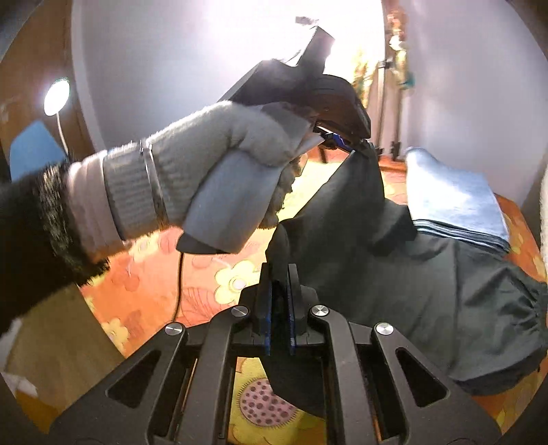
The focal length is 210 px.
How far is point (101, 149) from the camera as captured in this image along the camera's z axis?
1295 mm

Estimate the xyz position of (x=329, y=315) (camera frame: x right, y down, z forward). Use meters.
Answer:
(0.022, 0.040, 0.075)

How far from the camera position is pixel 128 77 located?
74.0 centimetres

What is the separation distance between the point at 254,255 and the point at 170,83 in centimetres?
82.4

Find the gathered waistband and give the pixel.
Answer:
(524,308)

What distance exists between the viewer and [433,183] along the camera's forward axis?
1.135 feet

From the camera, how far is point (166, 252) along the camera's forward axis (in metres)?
0.322

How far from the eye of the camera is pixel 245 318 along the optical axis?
0.075 metres

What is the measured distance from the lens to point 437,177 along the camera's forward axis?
36.2 centimetres

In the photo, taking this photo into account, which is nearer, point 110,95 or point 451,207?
point 451,207

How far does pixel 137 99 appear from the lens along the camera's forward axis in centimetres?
81.6

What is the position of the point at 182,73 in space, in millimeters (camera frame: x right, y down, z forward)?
(-354, -553, 628)

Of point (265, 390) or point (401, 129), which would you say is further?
point (401, 129)

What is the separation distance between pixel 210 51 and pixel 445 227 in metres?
0.807

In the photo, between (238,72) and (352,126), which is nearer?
(352,126)

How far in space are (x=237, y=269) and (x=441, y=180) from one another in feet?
1.494

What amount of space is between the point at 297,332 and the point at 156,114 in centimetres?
109.9

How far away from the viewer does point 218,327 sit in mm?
68
